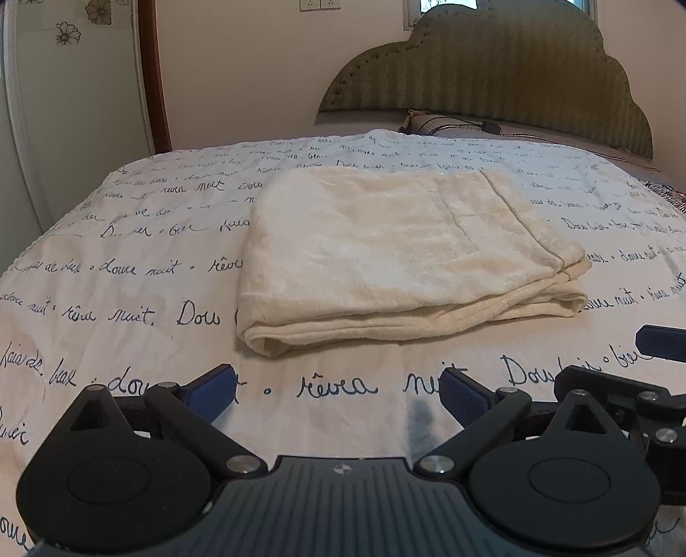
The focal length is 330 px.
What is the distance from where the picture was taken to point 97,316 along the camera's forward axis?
21.9 centimetres

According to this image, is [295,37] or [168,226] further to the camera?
[295,37]

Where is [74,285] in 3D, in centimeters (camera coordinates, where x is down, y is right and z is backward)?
(0.4, -26.6, -24.7)

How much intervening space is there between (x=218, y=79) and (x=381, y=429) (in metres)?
1.544

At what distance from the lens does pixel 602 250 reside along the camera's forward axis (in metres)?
0.293

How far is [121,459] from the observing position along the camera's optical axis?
0.168 ft

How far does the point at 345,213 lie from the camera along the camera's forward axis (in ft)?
0.959

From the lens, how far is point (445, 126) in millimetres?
1040

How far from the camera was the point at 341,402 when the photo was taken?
0.560 ft

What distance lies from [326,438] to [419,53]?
1.481m

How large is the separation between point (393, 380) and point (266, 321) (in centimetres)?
8.1

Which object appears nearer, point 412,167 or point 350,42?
point 412,167

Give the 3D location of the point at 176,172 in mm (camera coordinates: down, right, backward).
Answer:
(-188, -290, -508)

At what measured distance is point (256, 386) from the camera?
0.181 metres

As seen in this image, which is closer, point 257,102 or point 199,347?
point 199,347

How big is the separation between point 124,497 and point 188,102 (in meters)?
1.631

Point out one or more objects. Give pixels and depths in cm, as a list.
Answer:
- bed [124, 278]: 26.0 cm
- pants [390, 255]: 24.4 cm

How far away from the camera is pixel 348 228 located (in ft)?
0.903
